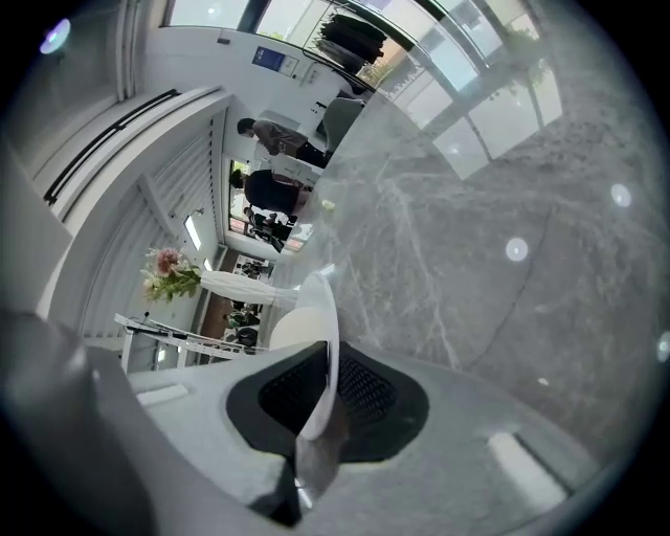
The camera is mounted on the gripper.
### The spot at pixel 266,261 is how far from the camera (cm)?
~568.6 cm

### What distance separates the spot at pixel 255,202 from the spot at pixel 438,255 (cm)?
~226.4 cm

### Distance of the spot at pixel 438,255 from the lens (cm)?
~7.4 cm

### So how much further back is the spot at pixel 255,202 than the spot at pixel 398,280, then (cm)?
~179.7 cm

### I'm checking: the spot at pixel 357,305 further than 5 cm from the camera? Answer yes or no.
Yes

